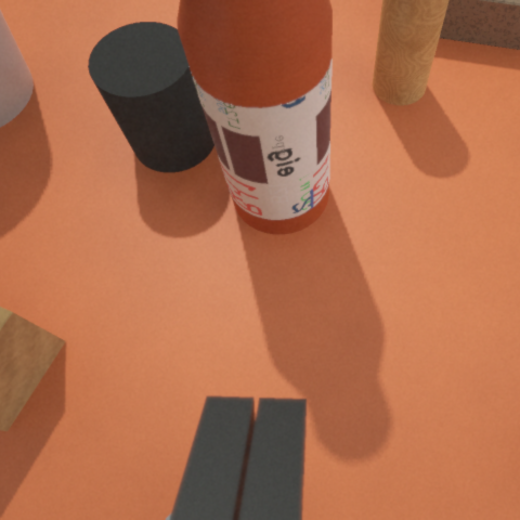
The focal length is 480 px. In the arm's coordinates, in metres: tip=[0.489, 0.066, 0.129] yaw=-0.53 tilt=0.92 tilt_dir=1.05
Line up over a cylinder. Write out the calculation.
Cylinder: at (152, 95)
Where the gripper would land if lowered vertically: (293, 452)
Error right in the picture: about -0.064 m
Error up in the picture: about 0.136 m
Picture right, in the arm's axes = (cos(yaw), sin(yaw)) = (cos(-0.53), sin(-0.53)) = (0.863, -0.506)
Picture up, in the arm's axes = (-sin(yaw), cos(yaw)) = (0.506, 0.863)
Move = error right * picture right + error up * picture up = -0.064 * (0.863, -0.506) + 0.136 * (0.506, 0.863) = (0.014, 0.150) m
Goal = tip + move = (0.489, 0.066) + (0.014, 0.150) = (0.503, 0.216) m
Distance to move = sqrt(0.014^2 + 0.150^2) = 0.151 m
Lined up already (within 0.02 m)? 0.151 >= 0.02, so no
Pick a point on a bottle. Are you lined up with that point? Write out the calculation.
Bottle: at (265, 102)
Where the gripper would land if lowered vertically: (293, 452)
Error right in the picture: about -0.009 m
Error up in the picture: about 0.100 m
Picture right, in the arm's axes = (cos(yaw), sin(yaw)) = (cos(-0.53), sin(-0.53)) = (0.863, -0.506)
Picture up, in the arm's axes = (-sin(yaw), cos(yaw)) = (0.506, 0.863)
Move = error right * picture right + error up * picture up = -0.009 * (0.863, -0.506) + 0.100 * (0.506, 0.863) = (0.043, 0.091) m
Goal = tip + move = (0.489, 0.066) + (0.043, 0.091) = (0.532, 0.157) m
Distance to move = sqrt(0.043^2 + 0.091^2) = 0.101 m
Lined up (within 0.02 m)? 0.101 >= 0.02, so no
